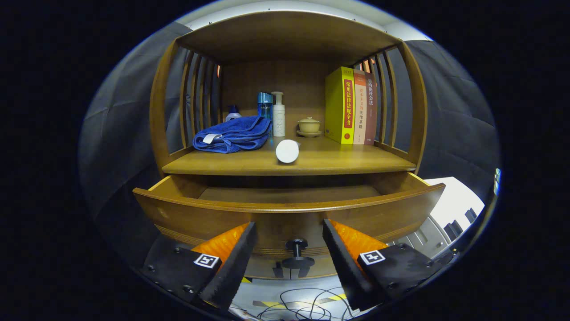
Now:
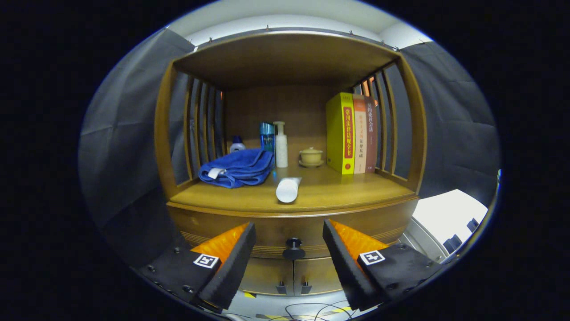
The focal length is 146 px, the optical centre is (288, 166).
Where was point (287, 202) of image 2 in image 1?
[287, 162]
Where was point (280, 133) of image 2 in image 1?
[278, 103]
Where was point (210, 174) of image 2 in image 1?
[205, 140]
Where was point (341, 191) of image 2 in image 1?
[342, 157]
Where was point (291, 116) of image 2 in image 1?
[289, 88]
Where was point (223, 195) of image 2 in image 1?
[218, 160]
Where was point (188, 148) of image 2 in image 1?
[184, 116]
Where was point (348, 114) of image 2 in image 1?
[348, 86]
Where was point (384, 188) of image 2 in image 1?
[384, 158]
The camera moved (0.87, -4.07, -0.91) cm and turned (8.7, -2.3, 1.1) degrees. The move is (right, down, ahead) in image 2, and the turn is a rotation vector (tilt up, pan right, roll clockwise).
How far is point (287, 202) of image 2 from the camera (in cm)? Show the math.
In image 1: (287, 162)
Lens distortion: too large to triangulate
Depth by eye ≈ 24.6 cm
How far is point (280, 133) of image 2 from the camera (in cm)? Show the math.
In image 1: (278, 103)
Lens distortion: too large to triangulate
Depth by eye ≈ 50.5 cm
